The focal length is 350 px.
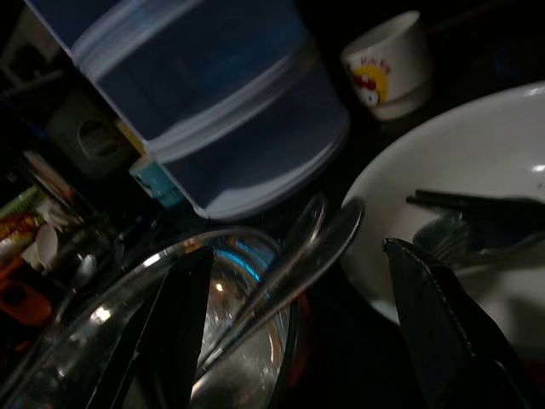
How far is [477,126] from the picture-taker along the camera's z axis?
0.675ft

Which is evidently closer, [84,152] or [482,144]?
[482,144]

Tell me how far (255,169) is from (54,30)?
23.4 centimetres

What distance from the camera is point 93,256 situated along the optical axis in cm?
50.1

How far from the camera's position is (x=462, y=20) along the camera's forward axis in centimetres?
36.0

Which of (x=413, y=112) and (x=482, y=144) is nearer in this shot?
(x=482, y=144)

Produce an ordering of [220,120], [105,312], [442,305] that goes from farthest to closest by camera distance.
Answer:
[220,120]
[105,312]
[442,305]

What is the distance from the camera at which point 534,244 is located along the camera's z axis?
15.5cm

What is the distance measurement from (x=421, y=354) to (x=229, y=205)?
1.041ft

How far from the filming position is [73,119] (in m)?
0.542

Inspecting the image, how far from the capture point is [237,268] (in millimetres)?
202

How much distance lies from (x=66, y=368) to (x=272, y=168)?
10.45 inches

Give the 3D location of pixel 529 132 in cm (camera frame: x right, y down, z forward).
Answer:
(14.1, -3.5, 18.9)

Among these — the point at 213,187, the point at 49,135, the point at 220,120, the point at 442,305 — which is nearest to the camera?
the point at 442,305

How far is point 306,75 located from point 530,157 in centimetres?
22.5

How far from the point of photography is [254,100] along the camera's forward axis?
318mm

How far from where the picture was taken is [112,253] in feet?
1.623

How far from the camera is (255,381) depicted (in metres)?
0.165

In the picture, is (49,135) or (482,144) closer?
(482,144)

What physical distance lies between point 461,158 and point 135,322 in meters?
0.204

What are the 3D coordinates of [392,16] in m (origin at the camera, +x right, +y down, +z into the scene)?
(0.136, -0.207, 0.395)

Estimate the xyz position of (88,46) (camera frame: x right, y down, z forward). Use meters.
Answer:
(-0.173, -0.138, 0.315)

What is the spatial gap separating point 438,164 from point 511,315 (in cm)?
10.0
